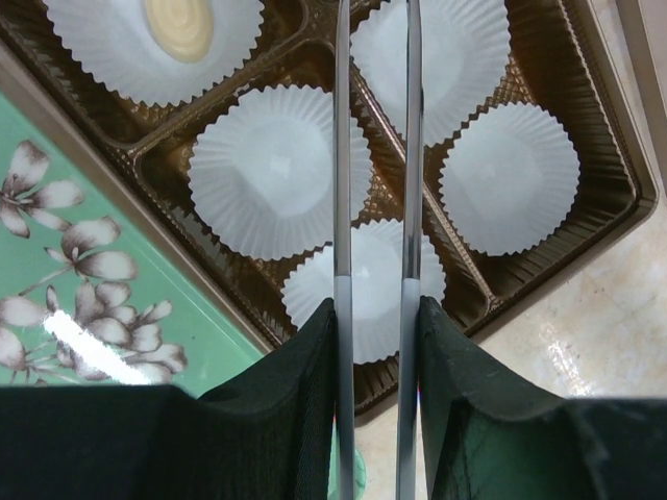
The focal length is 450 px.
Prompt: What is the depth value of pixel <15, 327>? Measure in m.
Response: 0.235

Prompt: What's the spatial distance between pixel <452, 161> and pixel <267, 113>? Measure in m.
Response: 0.095

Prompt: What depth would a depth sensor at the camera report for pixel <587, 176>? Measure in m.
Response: 0.234

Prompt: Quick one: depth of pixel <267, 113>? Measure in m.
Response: 0.209

